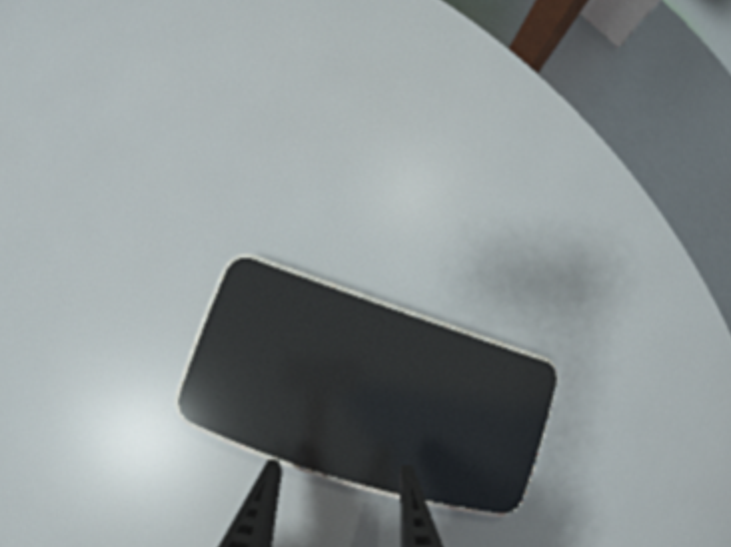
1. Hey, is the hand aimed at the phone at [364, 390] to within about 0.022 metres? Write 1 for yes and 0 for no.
1
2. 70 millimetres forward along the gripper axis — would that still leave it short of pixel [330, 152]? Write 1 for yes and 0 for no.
1
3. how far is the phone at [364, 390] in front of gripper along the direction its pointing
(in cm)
3 centimetres.
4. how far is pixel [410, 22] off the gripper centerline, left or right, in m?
Right 0.03 metres.
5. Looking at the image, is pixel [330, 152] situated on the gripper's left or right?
Left.
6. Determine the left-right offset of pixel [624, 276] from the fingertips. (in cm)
Right 15 centimetres.
